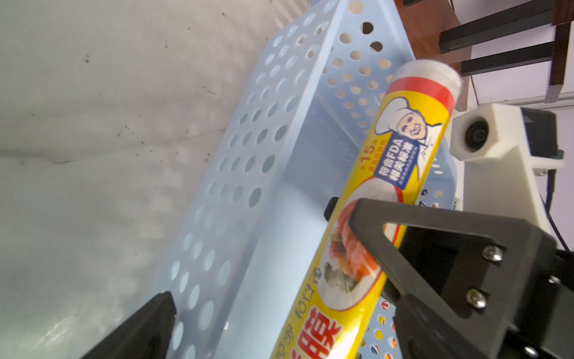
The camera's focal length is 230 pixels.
the surface at (420, 169) distance from lens:
120 millimeters.
distance from camera to the surface at (512, 78):
625 millimeters.
real distance the surface at (122, 204) to the surface at (512, 78):
912 millimeters.
the surface at (78, 90) camera depth:
107 millimeters.
sensor-to-surface at (352, 321) distance:
106 millimeters.
sensor-to-surface at (115, 168) distance:
119 millimeters.
camera depth of the surface at (179, 116):
138 millimeters.
the surface at (115, 168) ↔ the surface at (352, 321) distance:
136 millimeters.
